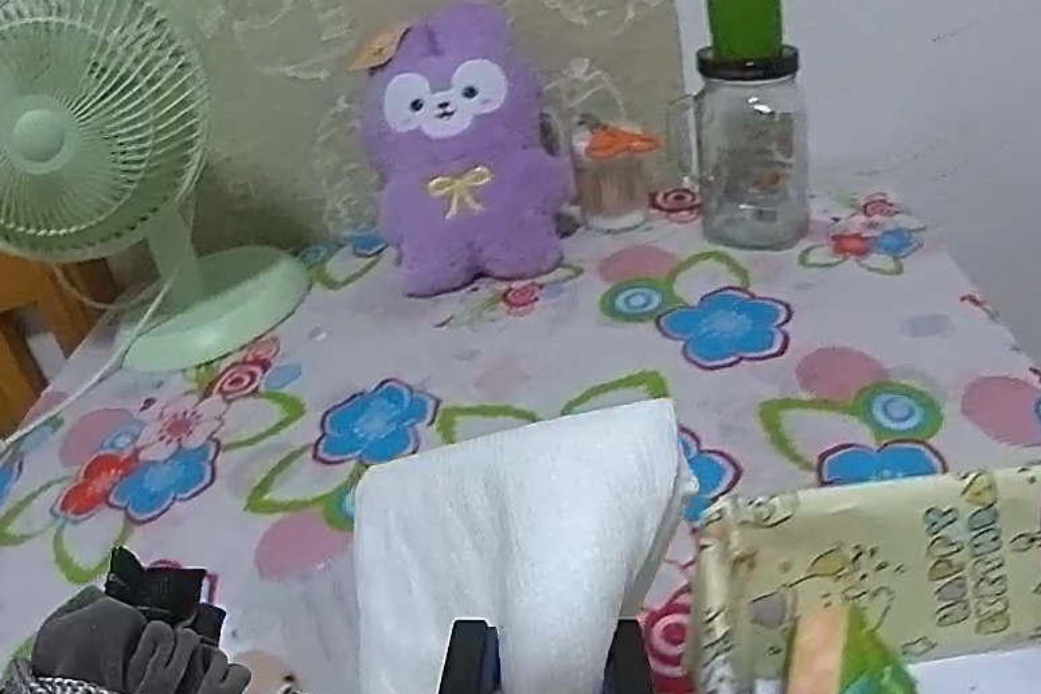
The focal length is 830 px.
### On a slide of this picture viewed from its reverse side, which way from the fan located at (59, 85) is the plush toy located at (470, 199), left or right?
left

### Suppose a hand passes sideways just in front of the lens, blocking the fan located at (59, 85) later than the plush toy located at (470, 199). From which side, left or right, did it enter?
right

